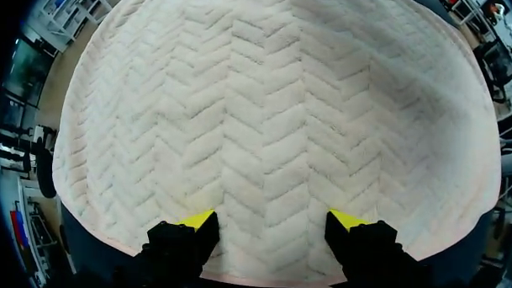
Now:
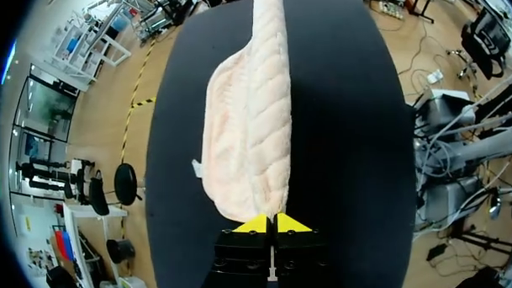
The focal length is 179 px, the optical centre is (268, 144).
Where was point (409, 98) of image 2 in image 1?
hidden
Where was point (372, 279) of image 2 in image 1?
out of view
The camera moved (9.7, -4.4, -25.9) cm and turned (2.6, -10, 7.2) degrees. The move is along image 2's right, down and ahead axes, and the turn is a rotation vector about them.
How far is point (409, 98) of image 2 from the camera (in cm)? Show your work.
Match in image 1: hidden, so can't triangulate
Depth: about 93.9 cm
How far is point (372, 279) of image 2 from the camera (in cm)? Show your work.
Match in image 1: out of view, so can't triangulate
Depth: about 25.2 cm
